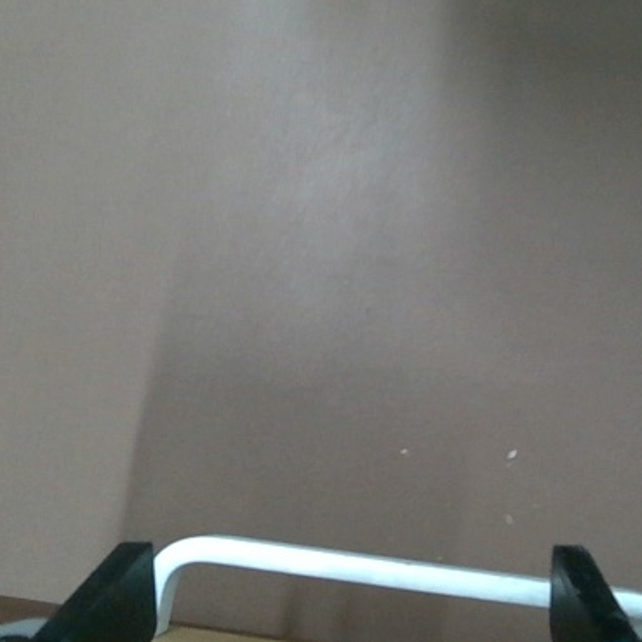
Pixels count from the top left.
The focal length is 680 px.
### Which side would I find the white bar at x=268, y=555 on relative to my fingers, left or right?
left

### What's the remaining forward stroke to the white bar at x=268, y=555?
roughly 71 millimeters

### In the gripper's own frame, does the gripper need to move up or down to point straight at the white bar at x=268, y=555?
down

